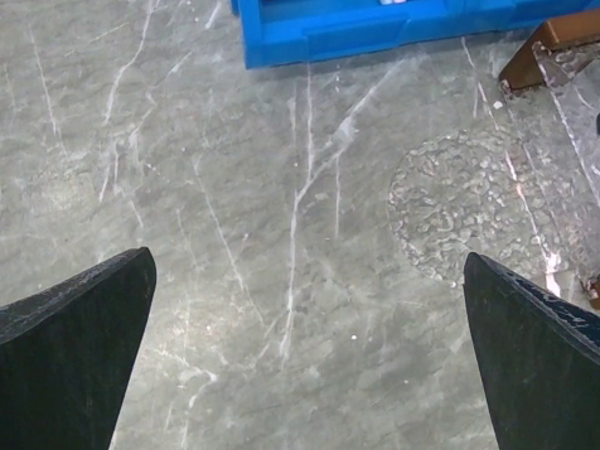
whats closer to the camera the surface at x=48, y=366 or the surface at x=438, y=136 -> The surface at x=48, y=366.
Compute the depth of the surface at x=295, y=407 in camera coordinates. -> 13.9 inches.
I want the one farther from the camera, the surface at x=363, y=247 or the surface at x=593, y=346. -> The surface at x=363, y=247.
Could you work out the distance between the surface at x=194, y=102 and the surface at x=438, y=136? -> 7.1 inches.
